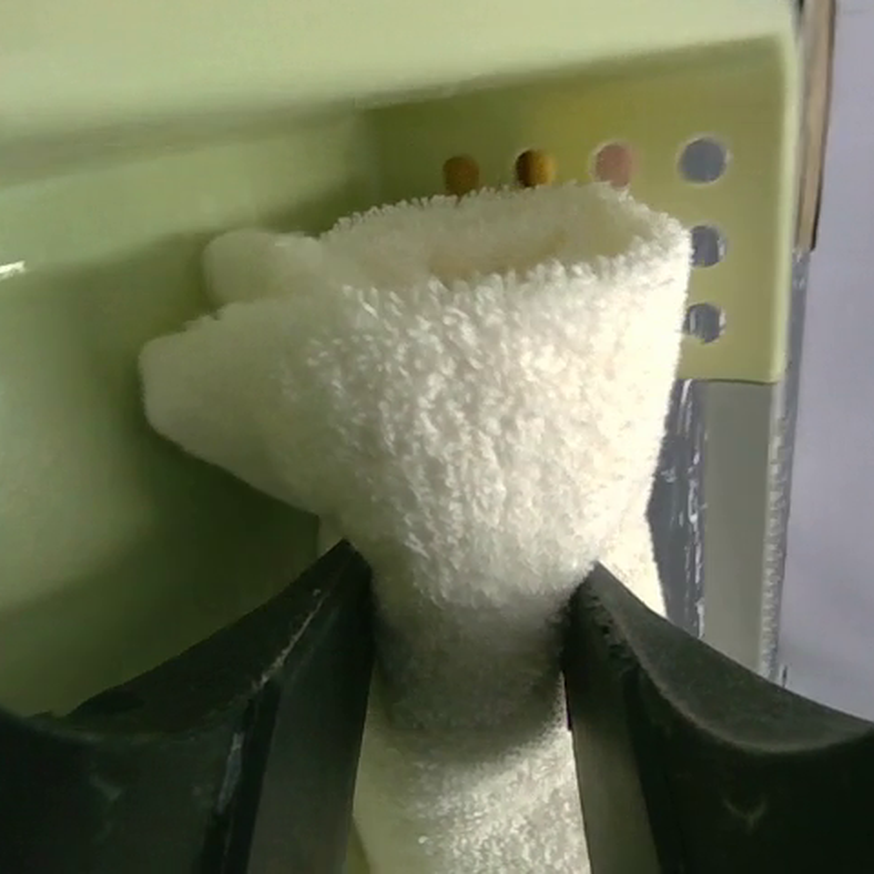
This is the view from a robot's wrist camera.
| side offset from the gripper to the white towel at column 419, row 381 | Left: 0.2 inches. |
